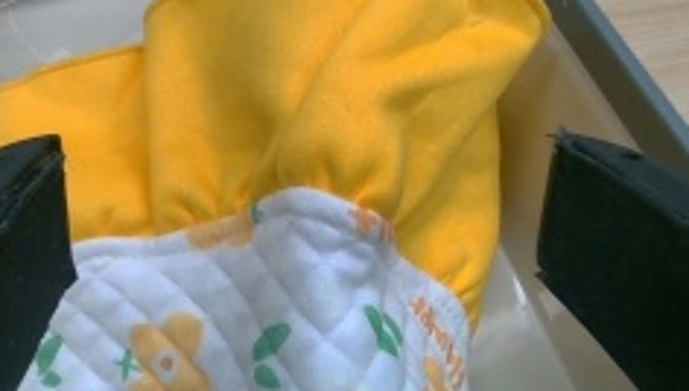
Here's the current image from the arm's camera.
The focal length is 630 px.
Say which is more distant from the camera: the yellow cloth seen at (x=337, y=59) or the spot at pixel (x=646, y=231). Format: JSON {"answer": "yellow cloth seen at (x=337, y=59)"}
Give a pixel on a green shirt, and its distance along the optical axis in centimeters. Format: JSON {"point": null, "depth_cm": null}
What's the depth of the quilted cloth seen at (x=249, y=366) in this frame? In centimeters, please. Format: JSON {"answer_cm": 14.2}
